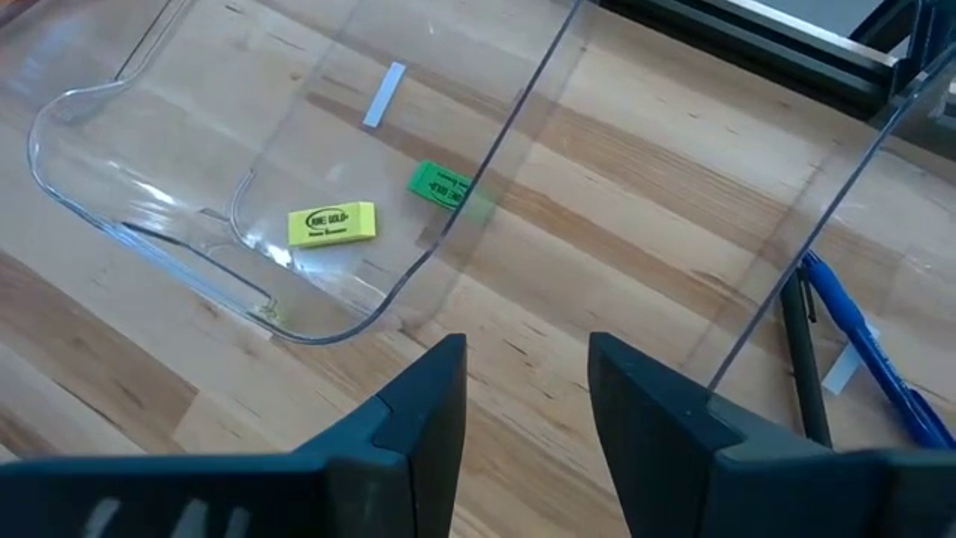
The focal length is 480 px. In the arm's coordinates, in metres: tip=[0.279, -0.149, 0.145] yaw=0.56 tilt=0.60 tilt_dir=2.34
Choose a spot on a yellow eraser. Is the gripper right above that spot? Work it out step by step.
Yellow eraser: at (339, 223)
Going straight down, the gripper lands at: (547, 368)
Offset right in the image ~ -0.116 m
Offset up in the image ~ 0.081 m
Image right, in the arm's axes = (cos(yaw), sin(yaw)) = (cos(0.56), sin(0.56)) = (0.847, 0.531)
Image up, in the arm's axes = (-sin(yaw), cos(yaw)) = (-0.531, 0.847)
Move = offset right * image right + offset up * image up = -0.116 * (0.847, 0.531) + 0.081 * (-0.531, 0.847) = (-0.141, 0.007) m
Goal = tip + move = (0.279, -0.149) + (-0.141, 0.007) = (0.138, -0.142) m
Length of the move = sqrt((-0.141)**2 + 0.007**2) = 0.141 m
Lined up (within 0.02 m)? 0.141 >= 0.02, so no
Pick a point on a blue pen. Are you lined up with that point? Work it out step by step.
Blue pen: at (920, 419)
Going straight down, the gripper lands at: (547, 368)
Offset right in the image ~ 0.177 m
Offset up in the image ~ -0.025 m
Image right, in the arm's axes = (cos(yaw), sin(yaw)) = (cos(0.56), sin(0.56)) = (0.847, 0.531)
Image up, in the arm's axes = (-sin(yaw), cos(yaw)) = (-0.531, 0.847)
Move = offset right * image right + offset up * image up = 0.177 * (0.847, 0.531) + (-0.025) * (-0.531, 0.847) = (0.163, 0.073) m
Goal = tip + move = (0.279, -0.149) + (0.163, 0.073) = (0.442, -0.076) m
Length of the move = sqrt(0.163**2 + 0.073**2) = 0.179 m
Lined up (within 0.02 m)? 0.179 >= 0.02, so no
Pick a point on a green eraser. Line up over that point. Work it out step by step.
Green eraser: at (436, 184)
Going straight down, the gripper lands at: (547, 368)
Offset right in the image ~ -0.060 m
Offset up in the image ~ 0.102 m
Image right, in the arm's axes = (cos(yaw), sin(yaw)) = (cos(0.56), sin(0.56)) = (0.847, 0.531)
Image up, in the arm's axes = (-sin(yaw), cos(yaw)) = (-0.531, 0.847)
Move = offset right * image right + offset up * image up = -0.060 * (0.847, 0.531) + 0.102 * (-0.531, 0.847) = (-0.105, 0.055) m
Goal = tip + move = (0.279, -0.149) + (-0.105, 0.055) = (0.174, -0.094) m
Length of the move = sqrt((-0.105)**2 + 0.055**2) = 0.119 m
Lined up before moving (within 0.02 m)? 0.119 >= 0.02, so no
